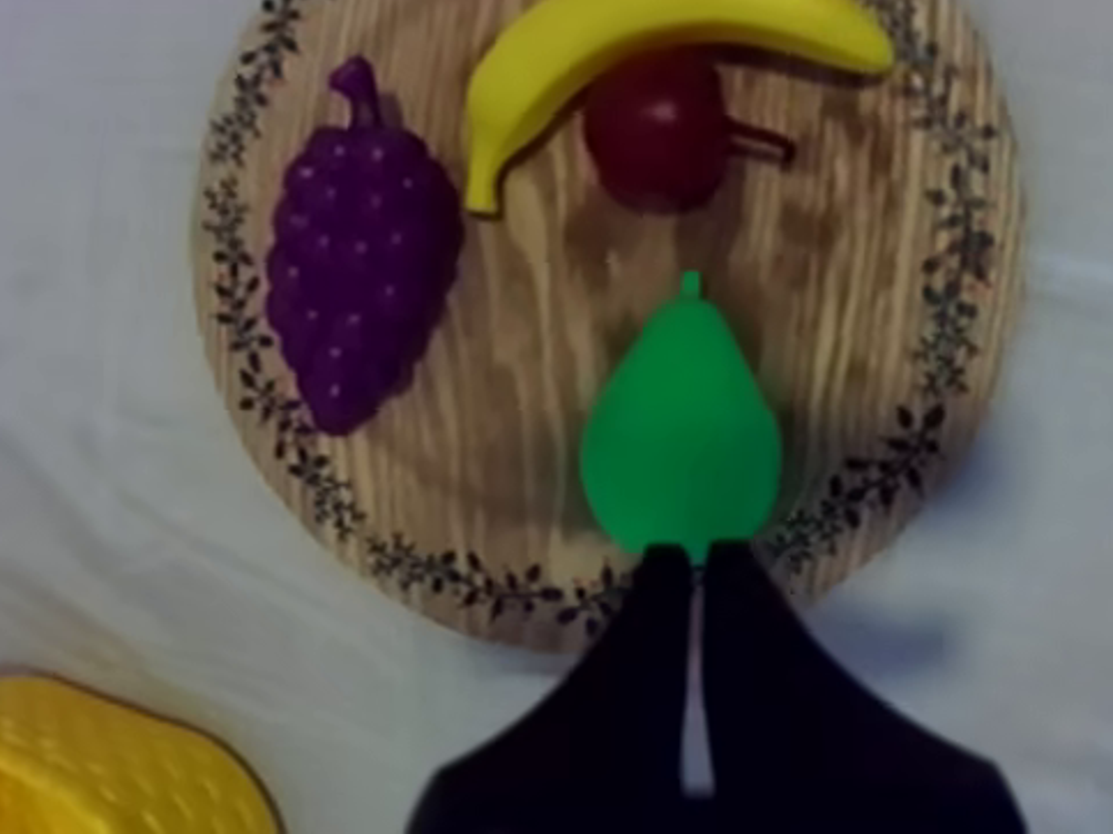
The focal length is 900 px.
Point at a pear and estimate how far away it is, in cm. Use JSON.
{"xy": [683, 431], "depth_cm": 27.8}
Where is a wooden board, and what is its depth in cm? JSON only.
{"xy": [853, 249], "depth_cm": 31.4}
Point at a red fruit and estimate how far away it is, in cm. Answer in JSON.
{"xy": [660, 132], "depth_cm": 28.3}
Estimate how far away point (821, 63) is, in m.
0.307
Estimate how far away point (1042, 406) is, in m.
0.314
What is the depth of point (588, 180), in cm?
32.7
